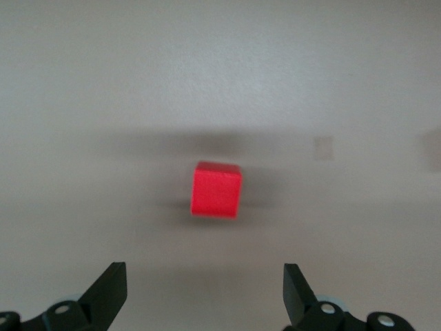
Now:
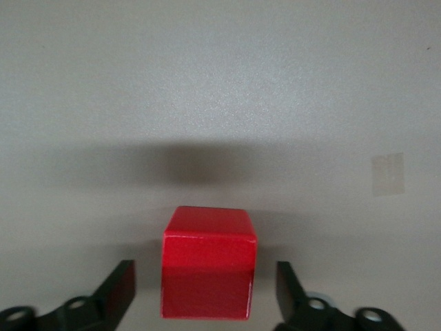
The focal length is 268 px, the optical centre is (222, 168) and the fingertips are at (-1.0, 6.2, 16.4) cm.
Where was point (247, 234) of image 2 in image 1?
[237, 173]
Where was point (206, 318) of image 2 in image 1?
[213, 215]
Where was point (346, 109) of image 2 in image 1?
[300, 108]
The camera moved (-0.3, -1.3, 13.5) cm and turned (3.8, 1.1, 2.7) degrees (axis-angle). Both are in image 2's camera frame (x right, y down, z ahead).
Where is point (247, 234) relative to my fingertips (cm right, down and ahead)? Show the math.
Match in image 1: (237, 173)
Lens distortion: small
With the camera's turn undone = (237, 173) rotated by (-3.8, -1.1, -2.7) degrees = (233, 190)
Disparity in y = 190 - 234 = -44 px
Pixels from centre = 190 - 168 = 22 px
Depth = (focal length · move down - pixels from centre · move ahead) / disparity = (268 · (-1.3) - 22 · 13.5) / (-44) = (-348.4 - 297) / (-44) = -645.4 / (-44) = 14.7 cm
Right of the camera = (x - centre x) · depth / focal length = (247 - 222) · 14.7 / 268 = 1.4 cm
Down from the camera = (y - centre y) · depth / focal length = (234 - 168) · 14.7 / 268 = 3.6 cm
From the fingertips = (right, down, depth) - fingertips = (1.4, 3.6, 14.7) - (-1.0, 6.2, 16.4) = (2.4, -2.6, -1.7) cm
Between the fingers? no
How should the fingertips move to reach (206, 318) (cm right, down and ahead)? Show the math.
Match in image 1: (213, 215)
Lens distortion: small
With the camera's turn undone = (213, 215) rotated by (-3.8, -1.1, -2.7) degrees = (210, 234)
Disparity in y = 234 - 318 = -84 px
Pixels from centre = 234 - 168 = 66 px
Depth = (focal length · move down - pixels from centre · move ahead) / disparity = (268 · (-1.3) - 66 · 13.5) / (-84) = (-348.4 - 891) / (-84) = -1239.4 / (-84) = 14.8 cm
Right of the camera = (x - centre x) · depth / focal length = (206 - 222) · 14.8 / 268 = -0.9 cm
Down from the camera = (y - centre y) · depth / focal length = (318 - 168) · 14.8 / 268 = 8.3 cm
From the fingertips = (right, down, depth) - fingertips = (-0.9, 8.3, 14.8) - (-1.0, 6.2, 16.4) = (0.1, 2.1, -1.6) cm
Between the fingers? no
